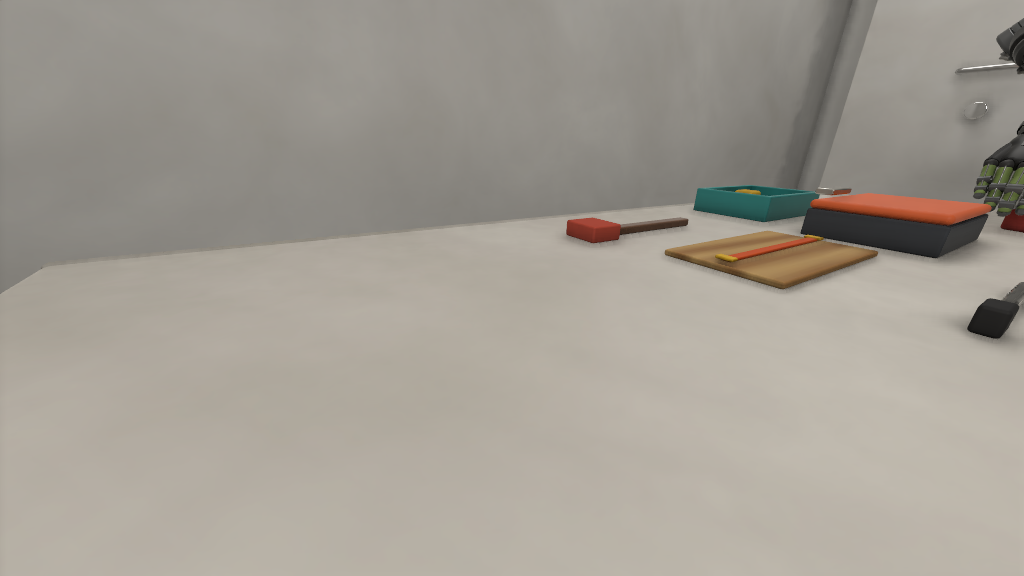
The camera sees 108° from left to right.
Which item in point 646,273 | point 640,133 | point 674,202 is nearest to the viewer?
point 646,273

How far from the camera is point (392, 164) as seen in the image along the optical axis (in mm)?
869

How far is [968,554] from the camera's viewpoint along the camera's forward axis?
120 millimetres

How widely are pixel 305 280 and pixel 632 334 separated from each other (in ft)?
0.920

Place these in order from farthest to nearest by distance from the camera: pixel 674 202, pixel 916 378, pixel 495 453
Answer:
pixel 674 202 → pixel 916 378 → pixel 495 453

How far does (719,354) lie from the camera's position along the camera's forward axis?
9.17 inches

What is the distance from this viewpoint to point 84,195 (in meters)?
0.627

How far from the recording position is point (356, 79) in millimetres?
778

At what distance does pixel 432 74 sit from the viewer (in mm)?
852

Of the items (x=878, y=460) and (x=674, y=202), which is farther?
(x=674, y=202)

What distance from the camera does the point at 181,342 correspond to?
229 mm

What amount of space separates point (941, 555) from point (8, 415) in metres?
0.366

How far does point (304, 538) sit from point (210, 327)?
7.60 inches

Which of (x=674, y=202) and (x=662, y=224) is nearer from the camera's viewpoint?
(x=662, y=224)

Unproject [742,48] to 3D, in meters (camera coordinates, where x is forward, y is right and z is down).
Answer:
(1.385, 0.854, -0.888)

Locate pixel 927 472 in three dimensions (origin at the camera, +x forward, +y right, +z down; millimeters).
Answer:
(151, 168, 74)

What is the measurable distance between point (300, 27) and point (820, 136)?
225.7cm

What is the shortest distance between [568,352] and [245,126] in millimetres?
800

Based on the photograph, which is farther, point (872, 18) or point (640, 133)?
point (872, 18)

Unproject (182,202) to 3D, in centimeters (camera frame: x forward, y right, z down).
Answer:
(69.5, -61.3, -15.9)

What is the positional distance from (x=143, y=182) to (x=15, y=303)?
520mm

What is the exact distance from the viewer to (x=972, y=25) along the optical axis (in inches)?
51.53

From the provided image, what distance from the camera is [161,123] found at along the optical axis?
2.125ft
